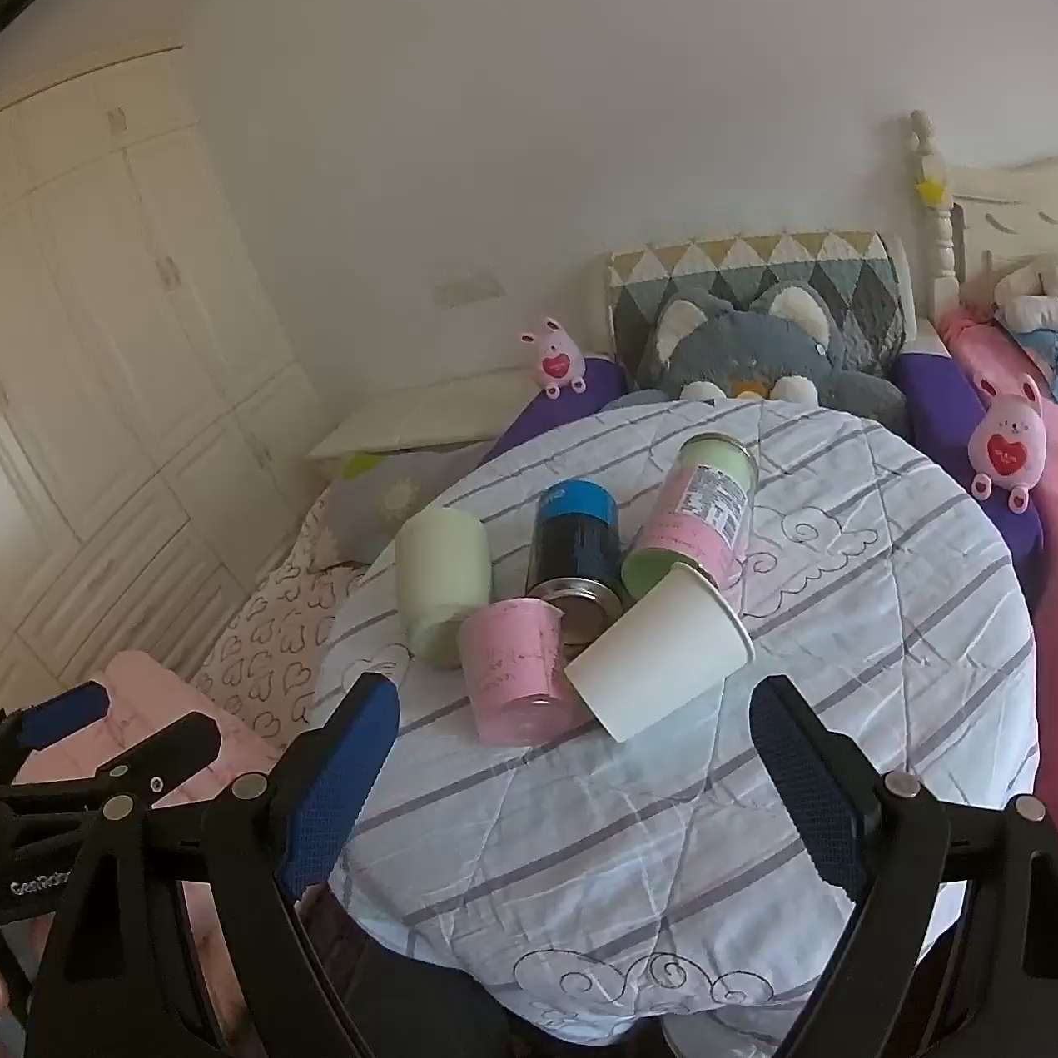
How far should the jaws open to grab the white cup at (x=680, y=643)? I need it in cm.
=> I'd say 5.8 centimetres.
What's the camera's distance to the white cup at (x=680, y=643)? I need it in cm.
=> 25.1 centimetres, roughly.
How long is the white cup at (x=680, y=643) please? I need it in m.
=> Maybe 0.087 metres.
